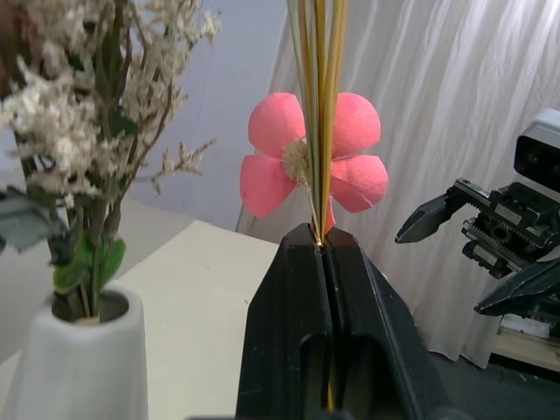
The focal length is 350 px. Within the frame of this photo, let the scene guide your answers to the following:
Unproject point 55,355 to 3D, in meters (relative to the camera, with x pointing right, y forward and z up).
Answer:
(-0.098, 0.150, -0.063)

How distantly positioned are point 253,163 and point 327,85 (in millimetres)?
43

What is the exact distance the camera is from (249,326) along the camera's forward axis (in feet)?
0.20

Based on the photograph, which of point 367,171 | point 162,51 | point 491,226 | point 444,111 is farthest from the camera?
point 444,111

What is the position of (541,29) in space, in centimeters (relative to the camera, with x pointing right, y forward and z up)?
(97.3, 127.0, 68.5)

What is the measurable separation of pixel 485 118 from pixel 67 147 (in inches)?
62.94

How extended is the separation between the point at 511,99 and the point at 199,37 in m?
1.57

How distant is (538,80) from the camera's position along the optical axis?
132.0 cm

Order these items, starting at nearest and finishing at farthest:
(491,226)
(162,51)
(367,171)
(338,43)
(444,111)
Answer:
(338,43) < (367,171) < (162,51) < (491,226) < (444,111)

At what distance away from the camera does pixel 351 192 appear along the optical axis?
0.11 meters

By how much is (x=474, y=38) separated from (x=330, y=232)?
1.57 meters

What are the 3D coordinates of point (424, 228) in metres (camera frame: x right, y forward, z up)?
(0.100, 0.237, -0.011)

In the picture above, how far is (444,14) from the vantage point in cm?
129.9

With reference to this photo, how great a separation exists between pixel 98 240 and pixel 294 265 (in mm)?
119

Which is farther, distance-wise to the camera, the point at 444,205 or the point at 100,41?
the point at 444,205

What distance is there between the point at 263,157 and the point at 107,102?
67 millimetres

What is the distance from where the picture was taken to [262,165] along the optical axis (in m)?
0.12

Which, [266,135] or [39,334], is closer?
[266,135]

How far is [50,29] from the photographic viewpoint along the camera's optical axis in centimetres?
11.1

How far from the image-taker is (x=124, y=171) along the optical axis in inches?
5.87

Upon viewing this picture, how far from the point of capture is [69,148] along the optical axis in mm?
118

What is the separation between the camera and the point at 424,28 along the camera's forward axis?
1323mm

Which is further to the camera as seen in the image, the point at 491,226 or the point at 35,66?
the point at 491,226
